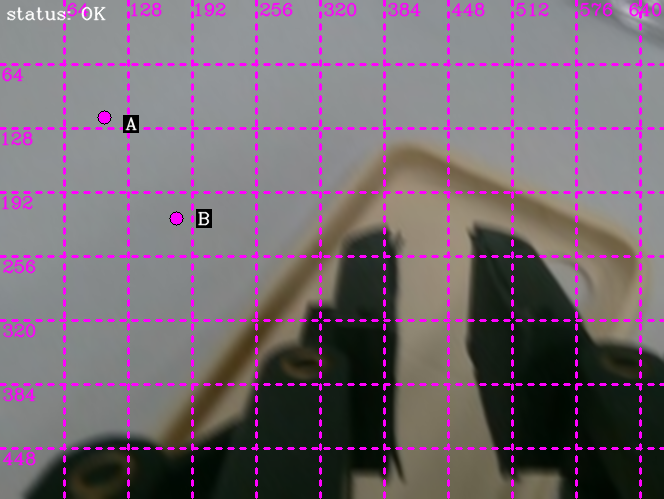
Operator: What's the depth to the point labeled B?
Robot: It's about 6.4 in away.
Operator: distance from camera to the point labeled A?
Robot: It's about 7.3 in away.
